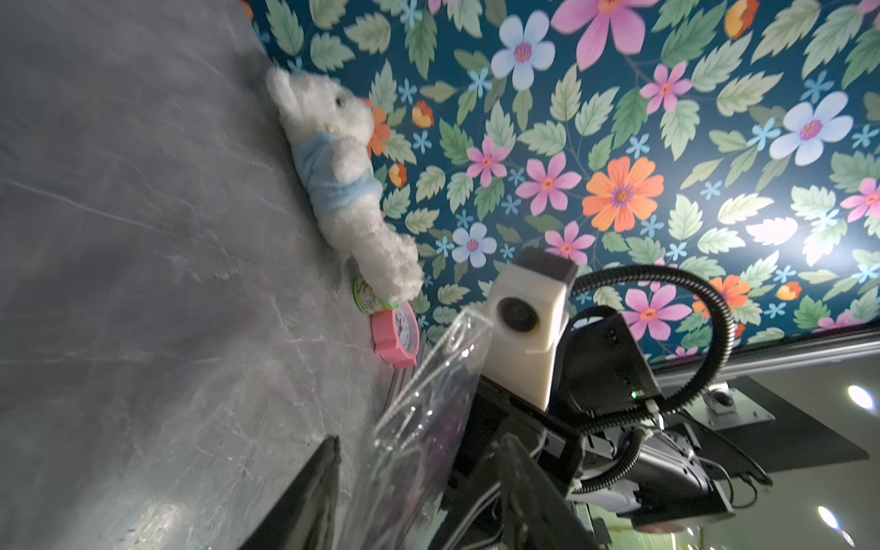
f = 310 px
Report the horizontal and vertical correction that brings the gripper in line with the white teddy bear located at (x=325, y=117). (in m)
0.120 m left / 0.081 m up.
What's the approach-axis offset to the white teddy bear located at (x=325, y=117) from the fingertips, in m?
0.350 m.
